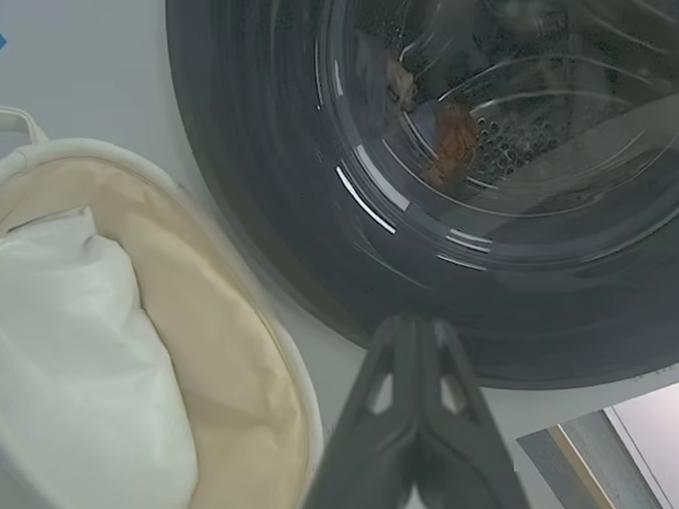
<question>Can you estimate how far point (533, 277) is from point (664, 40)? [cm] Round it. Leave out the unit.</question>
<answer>20</answer>
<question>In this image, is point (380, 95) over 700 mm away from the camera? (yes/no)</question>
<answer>No</answer>
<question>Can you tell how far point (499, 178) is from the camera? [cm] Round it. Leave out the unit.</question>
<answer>49</answer>
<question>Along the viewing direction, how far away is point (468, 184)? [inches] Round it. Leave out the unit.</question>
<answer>20</answer>
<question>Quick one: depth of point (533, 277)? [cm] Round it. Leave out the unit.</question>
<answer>48</answer>
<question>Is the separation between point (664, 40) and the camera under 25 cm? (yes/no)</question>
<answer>No</answer>
